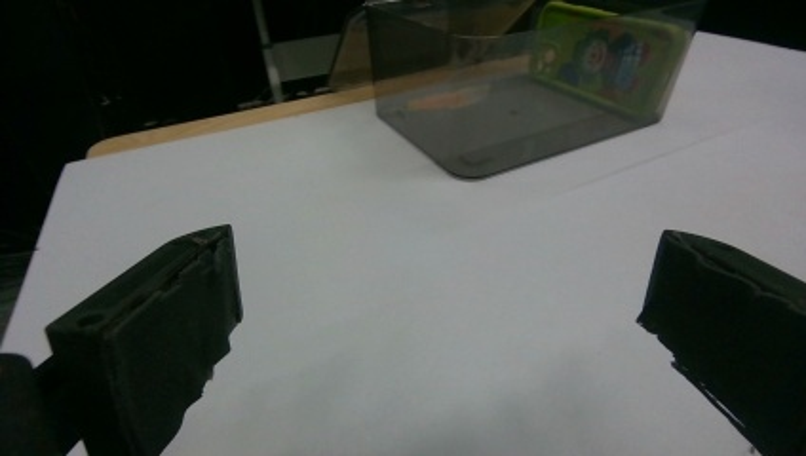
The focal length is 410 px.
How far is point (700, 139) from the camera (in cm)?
34.0
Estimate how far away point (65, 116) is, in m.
1.20
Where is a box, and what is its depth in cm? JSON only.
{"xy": [516, 80], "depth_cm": 26.6}
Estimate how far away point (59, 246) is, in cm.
26.0
